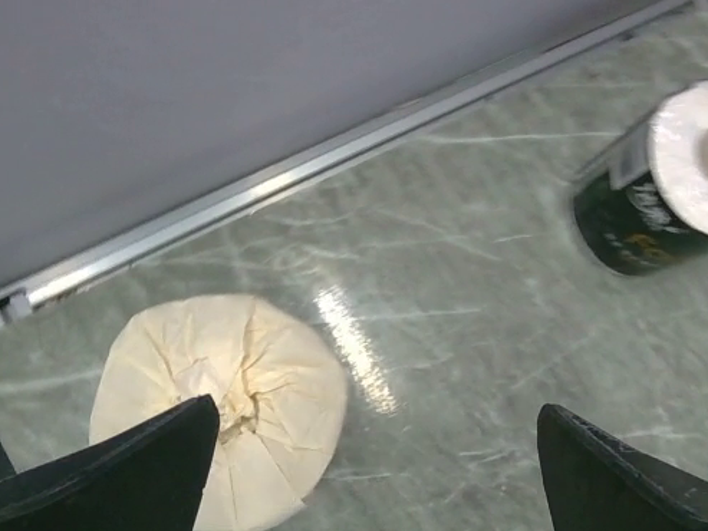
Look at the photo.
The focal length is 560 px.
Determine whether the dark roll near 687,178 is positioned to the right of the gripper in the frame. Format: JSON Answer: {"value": true}
